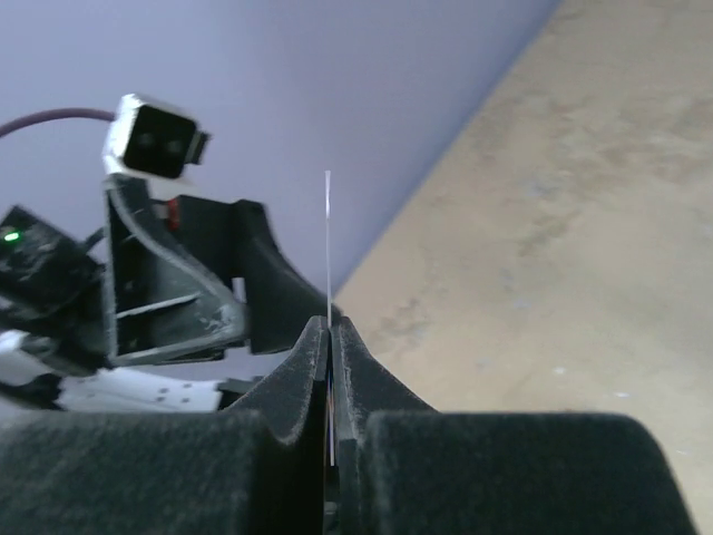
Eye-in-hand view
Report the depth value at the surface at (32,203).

roughly 639 mm

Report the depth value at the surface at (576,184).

roughly 501 mm

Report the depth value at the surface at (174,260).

roughly 226 mm

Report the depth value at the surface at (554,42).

roughly 669 mm

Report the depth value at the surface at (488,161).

roughly 647 mm

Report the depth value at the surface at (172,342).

roughly 229 mm

